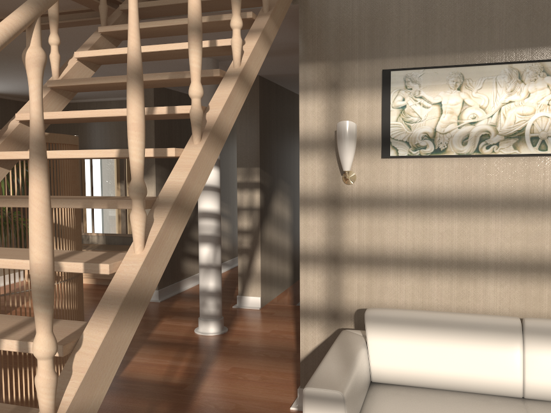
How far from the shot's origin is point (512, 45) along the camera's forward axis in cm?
298

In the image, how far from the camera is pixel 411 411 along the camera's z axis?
245 centimetres

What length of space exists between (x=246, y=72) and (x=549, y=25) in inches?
64.3

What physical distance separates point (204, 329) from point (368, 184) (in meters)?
2.41

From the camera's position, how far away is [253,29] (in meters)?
2.68

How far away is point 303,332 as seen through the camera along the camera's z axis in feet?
11.2

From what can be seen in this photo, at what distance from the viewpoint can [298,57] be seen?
4.84m

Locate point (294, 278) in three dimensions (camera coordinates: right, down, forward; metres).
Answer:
(0.23, 0.91, 7.17)

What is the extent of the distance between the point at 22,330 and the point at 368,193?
215 centimetres

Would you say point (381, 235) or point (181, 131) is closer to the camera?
point (381, 235)

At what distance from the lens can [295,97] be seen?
23.3ft

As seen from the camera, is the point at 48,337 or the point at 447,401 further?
the point at 447,401

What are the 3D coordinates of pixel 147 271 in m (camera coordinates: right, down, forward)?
(-0.38, 0.19, 1.66)

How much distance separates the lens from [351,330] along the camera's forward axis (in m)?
3.06

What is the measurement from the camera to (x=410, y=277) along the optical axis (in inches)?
126

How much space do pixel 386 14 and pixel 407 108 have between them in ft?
1.76

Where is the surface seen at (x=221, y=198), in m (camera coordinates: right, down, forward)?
(-0.76, -0.11, 7.99)

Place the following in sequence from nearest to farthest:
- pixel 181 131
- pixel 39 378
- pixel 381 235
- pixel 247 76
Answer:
1. pixel 39 378
2. pixel 247 76
3. pixel 381 235
4. pixel 181 131

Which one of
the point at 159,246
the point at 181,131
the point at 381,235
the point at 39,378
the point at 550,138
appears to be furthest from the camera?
the point at 181,131

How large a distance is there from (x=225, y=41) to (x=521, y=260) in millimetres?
1910

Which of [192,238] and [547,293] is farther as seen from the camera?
[192,238]

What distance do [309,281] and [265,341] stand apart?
1.58 m

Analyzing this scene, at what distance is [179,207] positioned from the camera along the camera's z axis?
1.85 m
